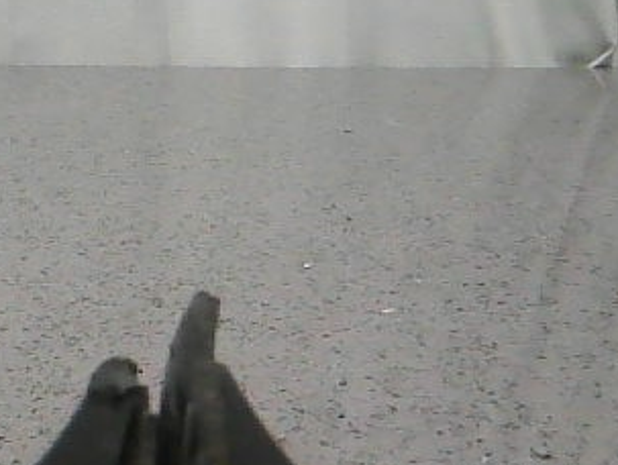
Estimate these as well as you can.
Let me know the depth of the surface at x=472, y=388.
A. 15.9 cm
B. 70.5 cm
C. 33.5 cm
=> C
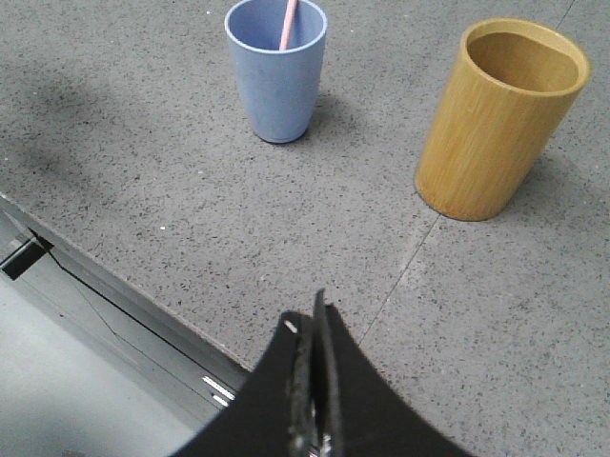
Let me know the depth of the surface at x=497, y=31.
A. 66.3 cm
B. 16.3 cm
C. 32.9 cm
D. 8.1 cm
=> C
